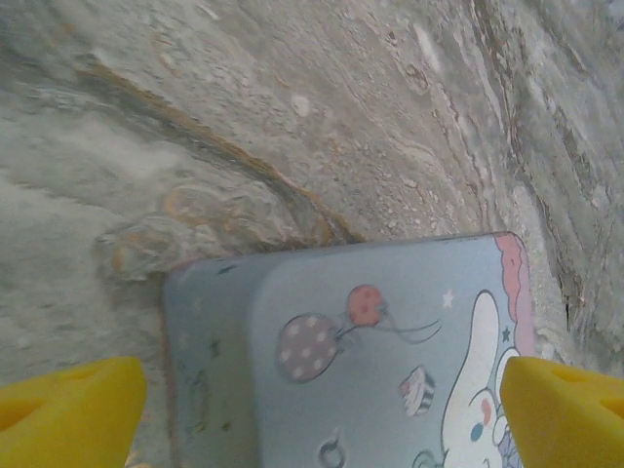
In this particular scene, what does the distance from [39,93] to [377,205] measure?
15.4cm

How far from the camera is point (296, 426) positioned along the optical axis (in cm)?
8.5

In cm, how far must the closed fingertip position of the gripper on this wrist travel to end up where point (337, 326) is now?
1.3

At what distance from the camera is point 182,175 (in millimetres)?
147

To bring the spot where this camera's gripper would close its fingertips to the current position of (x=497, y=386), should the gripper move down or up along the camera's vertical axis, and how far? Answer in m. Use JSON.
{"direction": "down", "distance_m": 0.021}

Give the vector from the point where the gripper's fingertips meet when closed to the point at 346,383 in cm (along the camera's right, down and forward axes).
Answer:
(0.6, 0.2, 0.1)

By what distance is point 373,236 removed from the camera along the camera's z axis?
208 millimetres

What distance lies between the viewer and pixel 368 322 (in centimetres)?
10.0

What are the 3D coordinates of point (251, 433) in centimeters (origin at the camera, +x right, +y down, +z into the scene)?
(-1.4, 4.3, 8.2)

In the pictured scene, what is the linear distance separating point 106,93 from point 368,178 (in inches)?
5.00

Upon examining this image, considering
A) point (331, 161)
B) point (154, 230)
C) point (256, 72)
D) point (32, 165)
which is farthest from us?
point (331, 161)

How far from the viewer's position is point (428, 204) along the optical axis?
238 millimetres

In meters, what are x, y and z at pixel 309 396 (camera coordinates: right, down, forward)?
(-0.002, 0.037, 0.087)

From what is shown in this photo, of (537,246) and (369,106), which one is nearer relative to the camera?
(369,106)

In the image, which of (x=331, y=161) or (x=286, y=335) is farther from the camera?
(x=331, y=161)

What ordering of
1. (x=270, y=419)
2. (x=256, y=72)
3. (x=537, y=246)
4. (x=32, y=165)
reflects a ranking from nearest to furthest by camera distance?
(x=270, y=419)
(x=32, y=165)
(x=256, y=72)
(x=537, y=246)

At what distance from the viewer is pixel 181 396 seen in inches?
4.98

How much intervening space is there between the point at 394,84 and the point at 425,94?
0.095 feet

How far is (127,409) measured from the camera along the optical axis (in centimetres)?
8.7

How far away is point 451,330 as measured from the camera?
123mm

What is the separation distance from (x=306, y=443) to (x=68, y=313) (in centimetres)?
8.9

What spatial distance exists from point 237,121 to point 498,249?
0.117 meters

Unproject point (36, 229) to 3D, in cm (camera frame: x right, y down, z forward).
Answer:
(-8.8, -0.2, 11.9)

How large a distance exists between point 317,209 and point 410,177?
7.4 cm

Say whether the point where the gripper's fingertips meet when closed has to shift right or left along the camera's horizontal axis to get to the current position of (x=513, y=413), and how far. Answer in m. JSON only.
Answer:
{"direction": "right", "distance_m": 0.045}

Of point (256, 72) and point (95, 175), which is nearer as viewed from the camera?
point (95, 175)

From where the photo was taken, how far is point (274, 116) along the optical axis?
0.565 ft
